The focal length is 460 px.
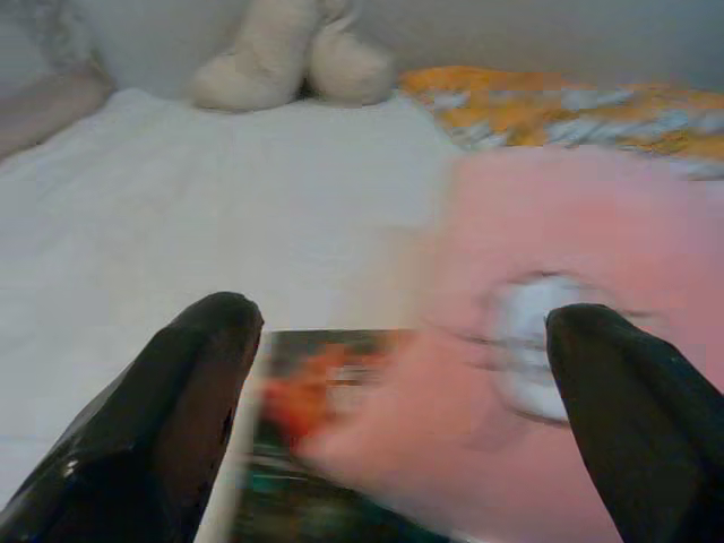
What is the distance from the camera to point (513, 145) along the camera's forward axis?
31.04 inches

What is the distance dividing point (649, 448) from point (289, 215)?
55.2cm

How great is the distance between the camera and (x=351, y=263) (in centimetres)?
49.8

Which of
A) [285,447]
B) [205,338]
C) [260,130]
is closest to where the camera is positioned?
[205,338]

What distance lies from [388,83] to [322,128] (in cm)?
27.3

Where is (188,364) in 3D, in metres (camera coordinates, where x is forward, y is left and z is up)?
(0.069, 0.026, -0.013)

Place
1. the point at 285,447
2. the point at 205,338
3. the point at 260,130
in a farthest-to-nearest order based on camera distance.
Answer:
the point at 260,130 > the point at 285,447 > the point at 205,338

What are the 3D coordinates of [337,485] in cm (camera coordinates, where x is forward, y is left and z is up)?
(27.9, 1.6, -12.6)

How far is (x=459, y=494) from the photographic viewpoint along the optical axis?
21.3 centimetres

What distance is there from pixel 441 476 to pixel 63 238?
1.727ft

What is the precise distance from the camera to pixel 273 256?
1.671 ft

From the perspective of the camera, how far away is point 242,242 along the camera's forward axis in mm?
537

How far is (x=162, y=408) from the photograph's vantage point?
6.1cm

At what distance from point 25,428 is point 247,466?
0.537 ft

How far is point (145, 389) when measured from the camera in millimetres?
64

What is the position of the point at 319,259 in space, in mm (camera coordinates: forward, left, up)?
(505, 49, 18)

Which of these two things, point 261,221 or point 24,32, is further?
point 24,32

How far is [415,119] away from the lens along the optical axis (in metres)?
0.947

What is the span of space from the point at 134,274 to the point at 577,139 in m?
0.740

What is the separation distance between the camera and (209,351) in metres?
0.075

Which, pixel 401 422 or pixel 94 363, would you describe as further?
pixel 94 363

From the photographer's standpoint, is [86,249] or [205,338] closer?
[205,338]

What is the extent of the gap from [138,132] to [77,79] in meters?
0.305
